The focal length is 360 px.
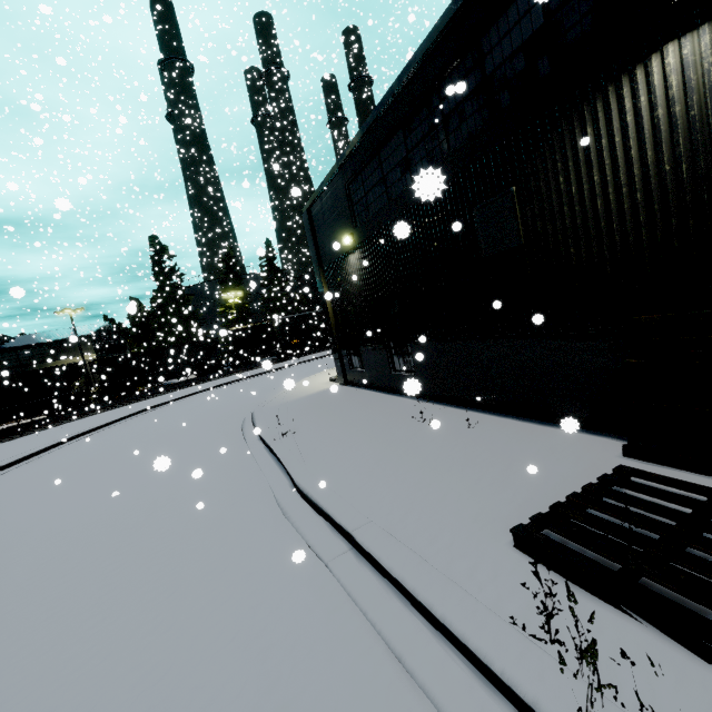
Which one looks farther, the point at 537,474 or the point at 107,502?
the point at 107,502

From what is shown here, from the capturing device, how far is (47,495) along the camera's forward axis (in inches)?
390

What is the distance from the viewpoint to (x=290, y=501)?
6.27m

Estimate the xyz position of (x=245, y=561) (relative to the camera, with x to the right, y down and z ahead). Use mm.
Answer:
(-1540, 2856, 4953)

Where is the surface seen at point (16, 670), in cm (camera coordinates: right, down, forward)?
(-368, 341, 386)

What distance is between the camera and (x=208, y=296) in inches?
2103

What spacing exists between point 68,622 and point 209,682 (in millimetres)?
2609

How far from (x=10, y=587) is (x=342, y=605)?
18.4 feet

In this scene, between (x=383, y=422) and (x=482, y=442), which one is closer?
(x=482, y=442)

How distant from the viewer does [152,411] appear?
23500 mm

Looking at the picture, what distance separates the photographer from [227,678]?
3225 mm

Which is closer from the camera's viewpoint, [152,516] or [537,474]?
[537,474]

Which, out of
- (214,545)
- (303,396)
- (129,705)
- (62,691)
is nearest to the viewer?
(129,705)

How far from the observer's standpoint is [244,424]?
43.1ft

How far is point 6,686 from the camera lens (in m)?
3.67

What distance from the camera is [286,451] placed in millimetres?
8367

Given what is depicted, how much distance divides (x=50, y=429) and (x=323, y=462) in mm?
26619

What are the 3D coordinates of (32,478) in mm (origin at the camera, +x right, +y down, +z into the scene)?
(-11000, 4184, 12117)

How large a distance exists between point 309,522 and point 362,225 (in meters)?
9.12

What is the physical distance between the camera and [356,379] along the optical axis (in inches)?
585

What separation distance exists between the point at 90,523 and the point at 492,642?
813 cm

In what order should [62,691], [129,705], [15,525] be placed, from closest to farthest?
[129,705] → [62,691] → [15,525]

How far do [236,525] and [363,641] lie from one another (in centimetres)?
341
